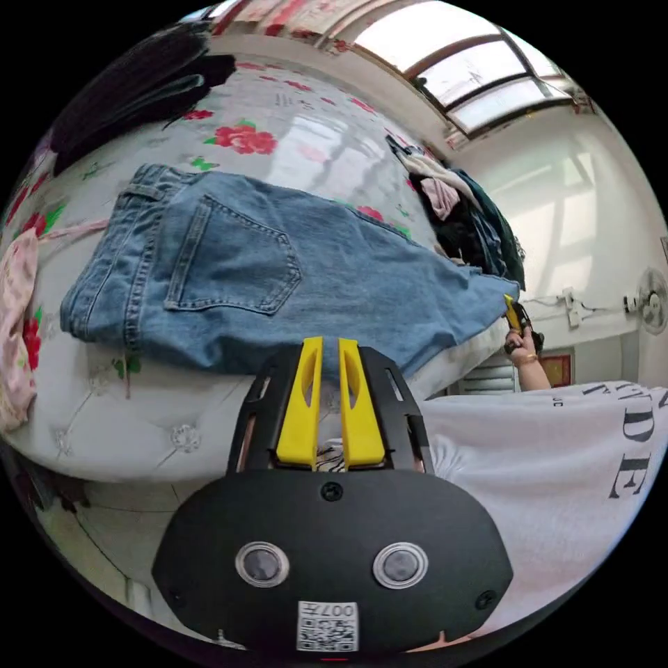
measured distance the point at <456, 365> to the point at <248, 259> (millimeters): 676
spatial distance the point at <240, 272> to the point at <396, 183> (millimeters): 783
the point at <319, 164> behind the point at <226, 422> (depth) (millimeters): 188
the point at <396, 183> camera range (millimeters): 633
